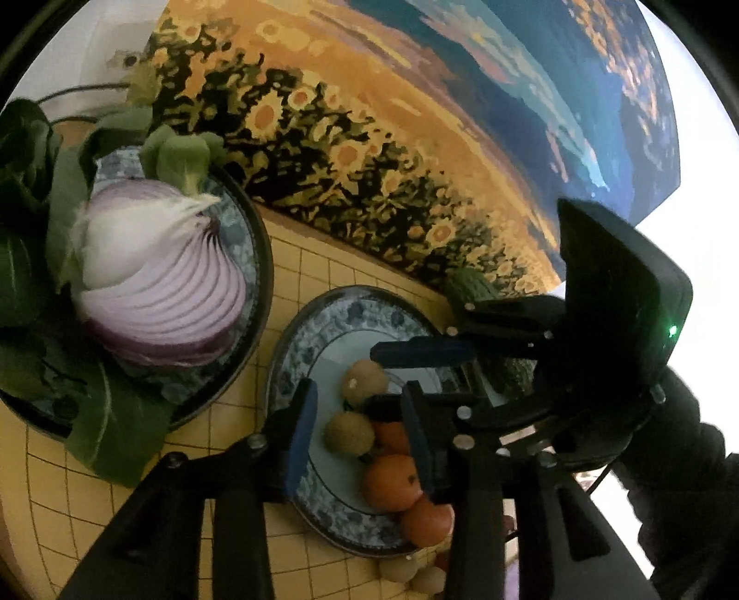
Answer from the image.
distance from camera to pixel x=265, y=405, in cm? 11.5 centimetres
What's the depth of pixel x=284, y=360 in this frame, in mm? 133 millimetres
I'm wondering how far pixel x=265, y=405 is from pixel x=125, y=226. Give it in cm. 9.2 centimetres
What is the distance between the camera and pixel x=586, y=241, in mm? 98 millimetres
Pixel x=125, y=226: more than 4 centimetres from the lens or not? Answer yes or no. yes
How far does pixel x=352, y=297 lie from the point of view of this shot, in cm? 18.3 centimetres
